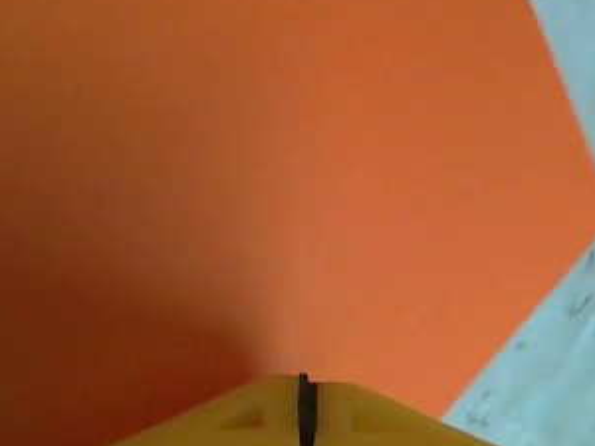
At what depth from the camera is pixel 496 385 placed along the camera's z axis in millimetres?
157

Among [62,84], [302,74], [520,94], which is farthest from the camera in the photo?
[520,94]

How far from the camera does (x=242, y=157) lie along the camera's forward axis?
0.095 metres

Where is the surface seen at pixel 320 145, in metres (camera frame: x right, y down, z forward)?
(0.003, -0.010, 0.104)

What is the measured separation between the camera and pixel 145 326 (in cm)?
9.2

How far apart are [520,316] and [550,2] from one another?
6.0 centimetres

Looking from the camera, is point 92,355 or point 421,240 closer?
point 92,355

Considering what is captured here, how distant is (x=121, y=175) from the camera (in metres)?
0.084

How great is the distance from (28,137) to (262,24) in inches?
1.23

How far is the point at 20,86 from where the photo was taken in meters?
0.074

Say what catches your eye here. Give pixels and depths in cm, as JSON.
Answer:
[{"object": "paper", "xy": [118, 10], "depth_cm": 7.9}]

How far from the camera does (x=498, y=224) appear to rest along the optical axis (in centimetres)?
13.3

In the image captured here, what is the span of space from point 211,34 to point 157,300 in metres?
0.031

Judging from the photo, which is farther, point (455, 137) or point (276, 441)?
point (455, 137)

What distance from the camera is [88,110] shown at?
3.13 inches

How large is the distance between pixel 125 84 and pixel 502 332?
9.7 cm

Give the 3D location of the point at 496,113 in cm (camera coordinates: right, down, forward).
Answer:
(3.1, -1.7, 12.0)

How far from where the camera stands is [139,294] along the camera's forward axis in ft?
0.296
